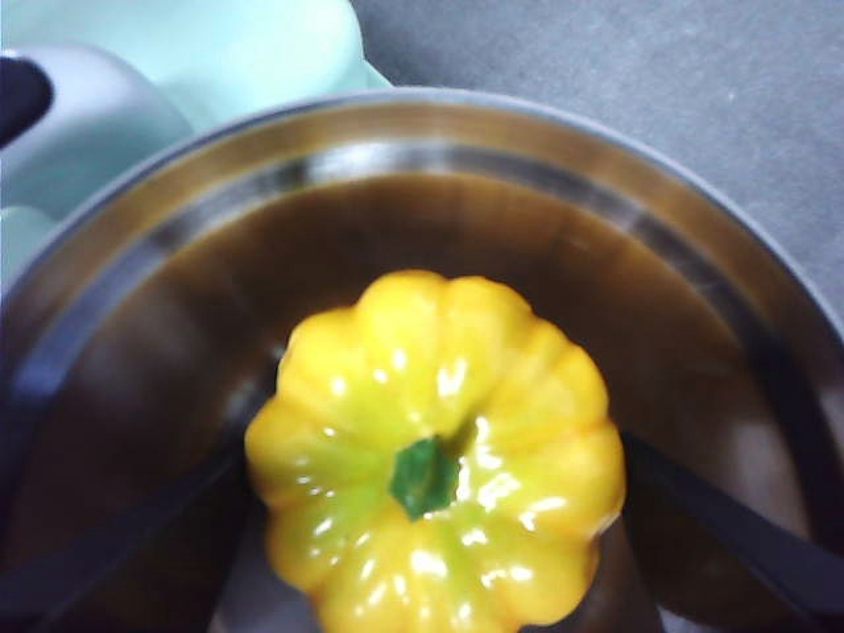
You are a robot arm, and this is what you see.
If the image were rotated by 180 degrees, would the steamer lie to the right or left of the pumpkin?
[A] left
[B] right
B
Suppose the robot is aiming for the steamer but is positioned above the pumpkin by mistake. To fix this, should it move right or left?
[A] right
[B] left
B
